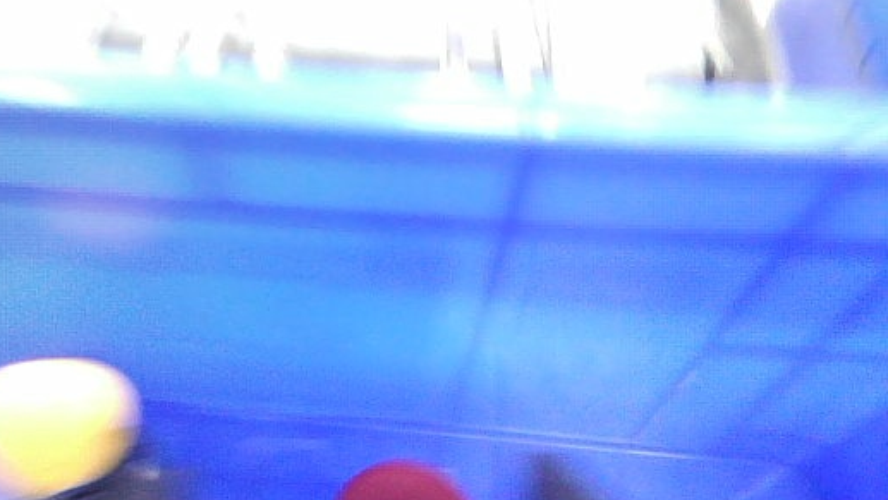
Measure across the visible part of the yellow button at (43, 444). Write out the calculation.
True span ≈ 3.9 cm
Opposite edges: (43, 359), (43, 497)
Span in pixels = 497 - 359 = 138 px
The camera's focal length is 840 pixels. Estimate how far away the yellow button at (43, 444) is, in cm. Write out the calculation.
Distance from the camera = focal length × true span / span in pixels = 840 × 3.9 / 138 = 23.7 cm
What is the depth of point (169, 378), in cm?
27.0
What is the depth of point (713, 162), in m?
0.169
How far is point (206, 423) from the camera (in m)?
0.298
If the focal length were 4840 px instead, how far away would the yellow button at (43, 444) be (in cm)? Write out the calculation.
Distance from the camera = focal length × true span / span in pixels = 4840 × 3.9 / 138 = 136.8 cm
